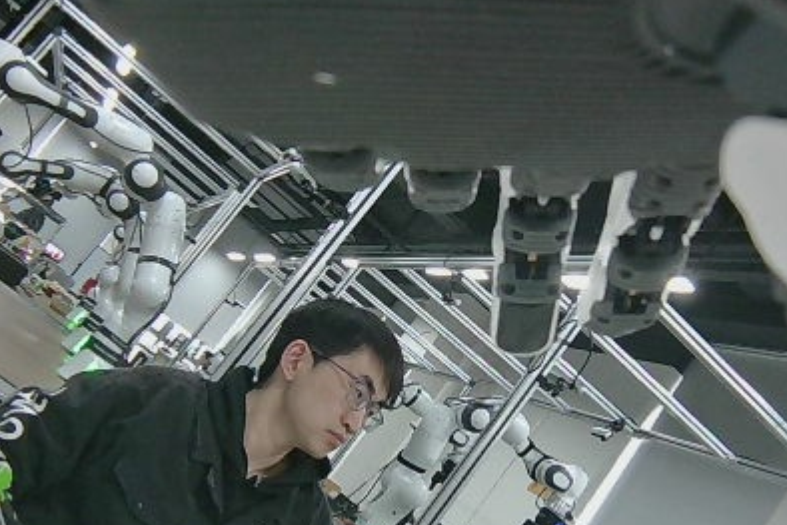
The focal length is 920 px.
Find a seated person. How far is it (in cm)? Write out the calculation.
Pixel: (202, 494)
Edges: (5, 406), (331, 514)
Apparent size = sqrt((331 - 5)**2 + (514 - 406)**2) = 343 px
Real size ~ 49.5 cm
Depth = focal length * real size / apparent size = 920 * 49.5 / 343 = 132.8 cm
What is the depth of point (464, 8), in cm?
8.6
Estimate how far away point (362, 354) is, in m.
1.303
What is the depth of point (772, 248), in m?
0.096
